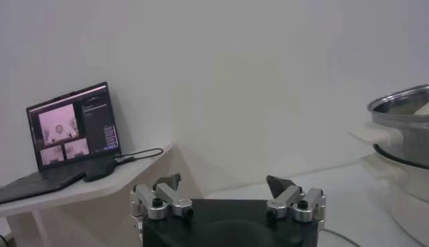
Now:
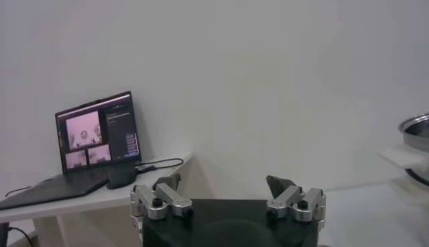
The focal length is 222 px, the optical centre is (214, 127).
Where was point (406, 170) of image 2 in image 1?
[373, 145]
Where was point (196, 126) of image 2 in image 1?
[176, 116]
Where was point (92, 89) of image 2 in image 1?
[66, 81]
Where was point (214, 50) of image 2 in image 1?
[191, 38]
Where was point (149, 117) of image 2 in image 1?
[127, 108]
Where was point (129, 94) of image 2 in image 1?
[105, 85]
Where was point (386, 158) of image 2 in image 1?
[355, 136]
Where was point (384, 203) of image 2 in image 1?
[357, 181]
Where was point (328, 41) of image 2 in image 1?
[303, 27]
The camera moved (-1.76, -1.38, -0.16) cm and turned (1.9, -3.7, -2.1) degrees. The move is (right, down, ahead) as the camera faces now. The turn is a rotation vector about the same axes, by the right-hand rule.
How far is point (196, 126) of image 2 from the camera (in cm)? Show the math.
Same point in image 1: (176, 116)
Lens distortion: small
With the camera's turn undone = (176, 116) rotated by (-1.9, 3.7, 2.1) degrees = (191, 122)
Parallax in x = 191 - 196 = -5 px, too small to triangulate
Depth ~ 76.8 cm
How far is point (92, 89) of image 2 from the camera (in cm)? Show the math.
Same point in image 1: (66, 81)
Lens distortion: small
With the camera's turn undone = (66, 81) rotated by (-1.9, 3.7, 2.1) degrees = (88, 85)
Parallax in x = 88 - 92 = -4 px, too small to triangulate
Depth ~ 84.3 cm
